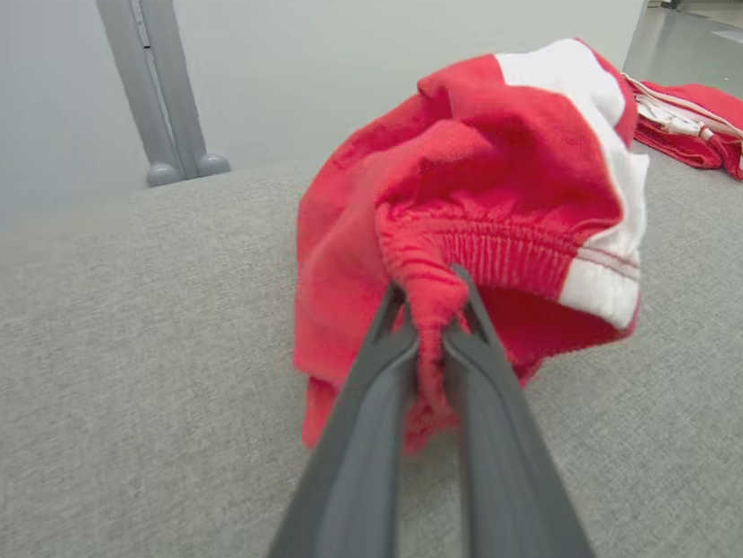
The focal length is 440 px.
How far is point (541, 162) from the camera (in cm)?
11.4
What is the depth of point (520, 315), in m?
0.13
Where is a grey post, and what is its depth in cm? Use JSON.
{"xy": [150, 61], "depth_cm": 52.2}
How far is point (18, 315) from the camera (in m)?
0.20
